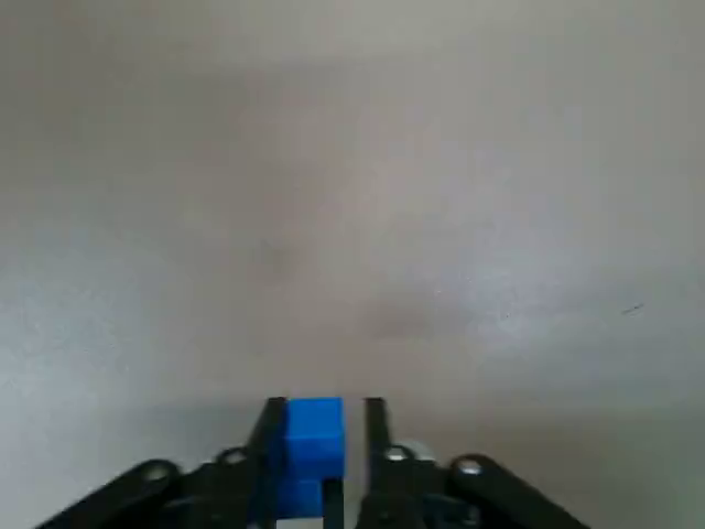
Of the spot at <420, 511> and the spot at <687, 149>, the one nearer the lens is the spot at <420, 511>.
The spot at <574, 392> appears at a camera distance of 23.7 cm.
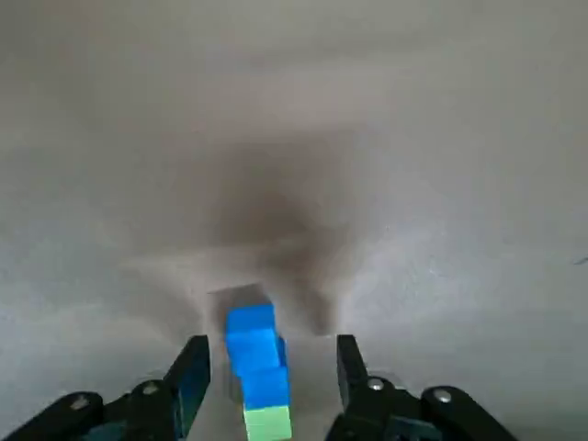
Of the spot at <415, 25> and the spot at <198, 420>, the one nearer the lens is the spot at <415, 25>.
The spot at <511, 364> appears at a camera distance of 17.7 cm.
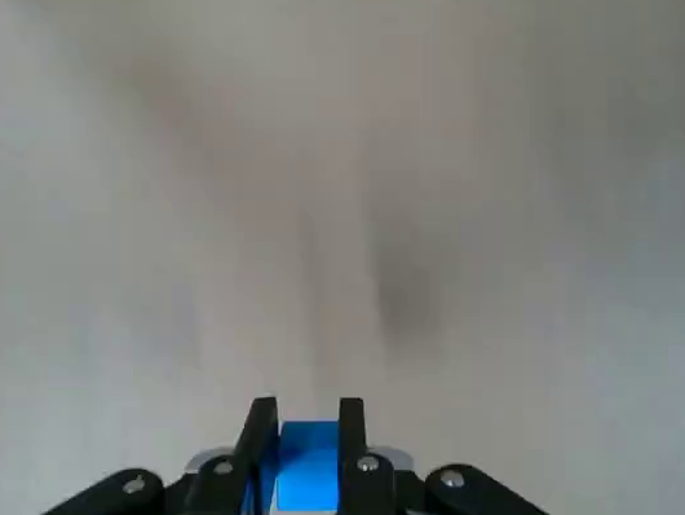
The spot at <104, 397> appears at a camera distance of 23.3 cm.
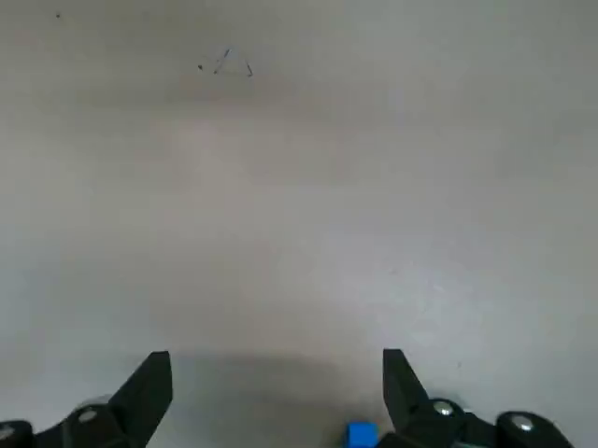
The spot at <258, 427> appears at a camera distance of 27.6 cm.
